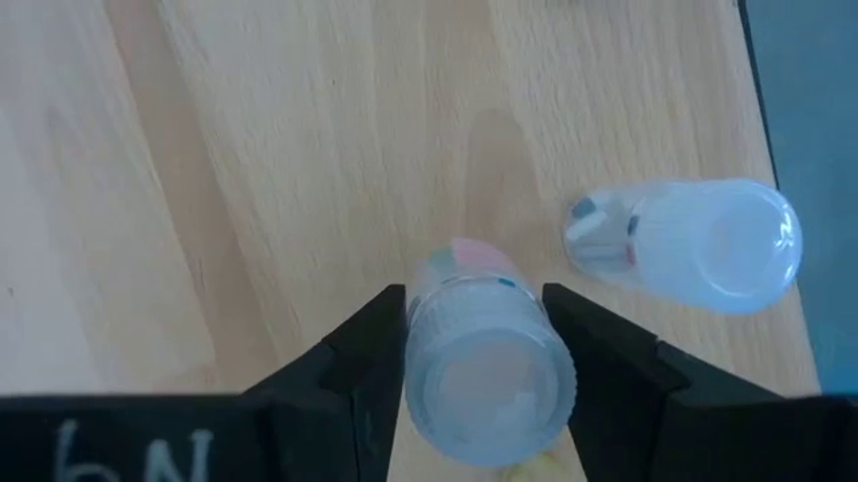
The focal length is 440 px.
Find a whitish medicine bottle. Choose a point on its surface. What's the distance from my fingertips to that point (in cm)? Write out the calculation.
Where the fingertips would meet: at (466, 312), depth ≈ 10.9 cm
Whitish medicine bottle: at (477, 355), depth ≈ 7.8 cm
Ahead = object depth - fingertip depth = 7.8 - 10.9 = -3.1 cm
Right of the fingertips ≈ -0.1 cm
Down from the fingertips ≈ 0.3 cm
Straight-line distance = √(ahead² + right² + down²) = √((-3.1)² + (-0.1)² + 0.3²) = 3.1 cm
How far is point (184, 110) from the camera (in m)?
0.181
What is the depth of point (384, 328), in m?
0.082
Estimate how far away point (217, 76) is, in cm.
14.1
